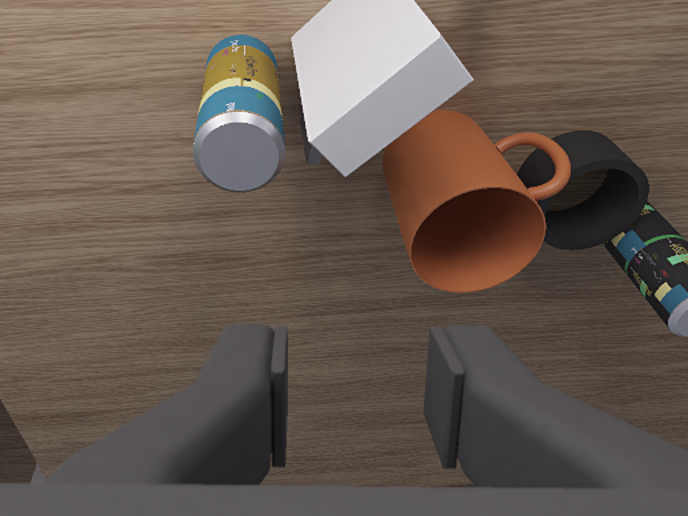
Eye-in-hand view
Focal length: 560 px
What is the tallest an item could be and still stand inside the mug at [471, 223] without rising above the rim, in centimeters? 11.4
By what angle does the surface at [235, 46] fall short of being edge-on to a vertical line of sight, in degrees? 0
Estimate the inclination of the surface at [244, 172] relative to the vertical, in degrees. 90
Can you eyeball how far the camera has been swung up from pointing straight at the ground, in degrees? 41
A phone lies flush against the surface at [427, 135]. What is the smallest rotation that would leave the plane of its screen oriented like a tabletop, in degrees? 88
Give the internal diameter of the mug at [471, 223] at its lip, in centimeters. 9.3
